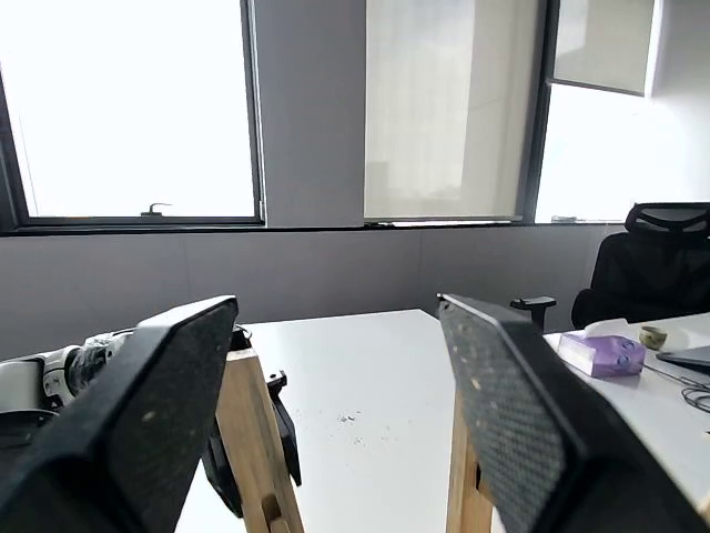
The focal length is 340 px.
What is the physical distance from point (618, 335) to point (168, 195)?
63.07 inches

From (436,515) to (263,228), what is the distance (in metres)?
1.308

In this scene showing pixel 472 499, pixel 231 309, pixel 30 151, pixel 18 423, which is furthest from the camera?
pixel 30 151

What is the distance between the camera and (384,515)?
37.5cm

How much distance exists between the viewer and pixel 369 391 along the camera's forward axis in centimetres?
61.8

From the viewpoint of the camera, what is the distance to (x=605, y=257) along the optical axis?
1.588 m

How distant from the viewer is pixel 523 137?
6.196ft

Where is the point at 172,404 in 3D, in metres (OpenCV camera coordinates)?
(-0.036, 0.025, 0.070)

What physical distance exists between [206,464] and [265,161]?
1.373 meters

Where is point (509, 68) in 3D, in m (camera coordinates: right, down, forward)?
(0.858, -1.143, 1.774)

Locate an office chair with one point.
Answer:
(656, 254)

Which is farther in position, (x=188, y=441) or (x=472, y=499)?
(x=472, y=499)

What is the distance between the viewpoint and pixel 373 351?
2.527 feet

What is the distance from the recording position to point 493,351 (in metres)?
0.074

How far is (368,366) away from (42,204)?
1.456m

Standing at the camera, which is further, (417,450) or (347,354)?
(347,354)

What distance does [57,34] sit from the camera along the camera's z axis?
119.8 cm

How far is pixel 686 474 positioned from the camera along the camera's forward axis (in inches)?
16.64
